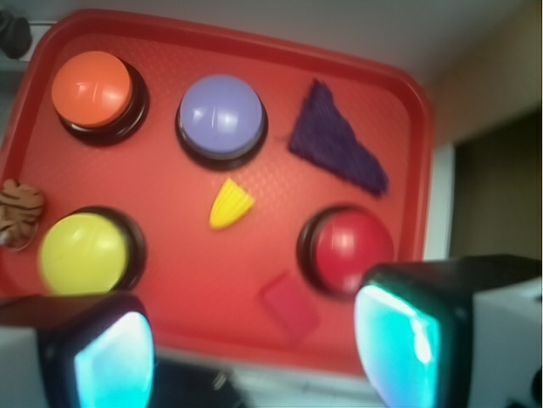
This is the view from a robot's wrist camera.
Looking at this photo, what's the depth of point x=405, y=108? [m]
I'd estimate 0.302 meters.
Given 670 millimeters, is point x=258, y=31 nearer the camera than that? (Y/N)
Y
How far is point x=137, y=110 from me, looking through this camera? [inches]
Close to 10.4 inches.
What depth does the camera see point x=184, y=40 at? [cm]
The depth is 28.3 centimeters.
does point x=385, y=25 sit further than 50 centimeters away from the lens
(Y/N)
N
